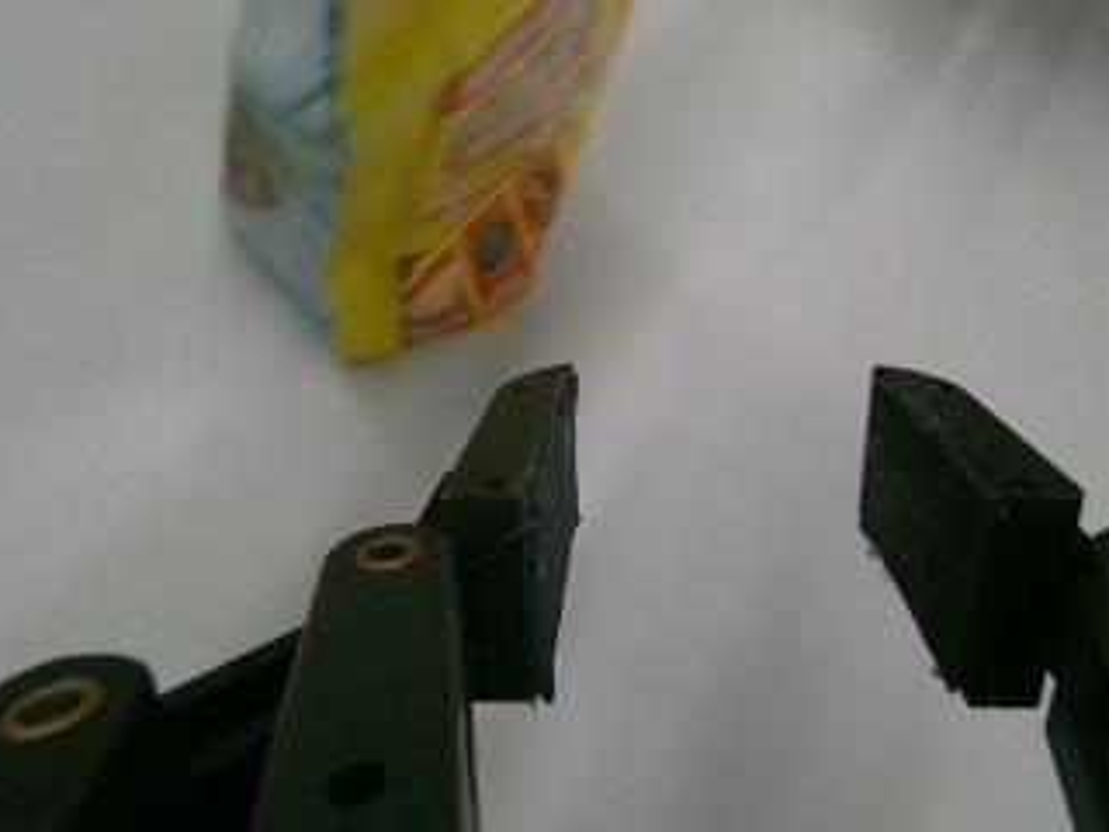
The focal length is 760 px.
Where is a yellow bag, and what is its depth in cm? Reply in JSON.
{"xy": [410, 102], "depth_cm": 9.8}
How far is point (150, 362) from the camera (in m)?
0.153
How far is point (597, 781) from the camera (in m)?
0.152
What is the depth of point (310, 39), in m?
0.107
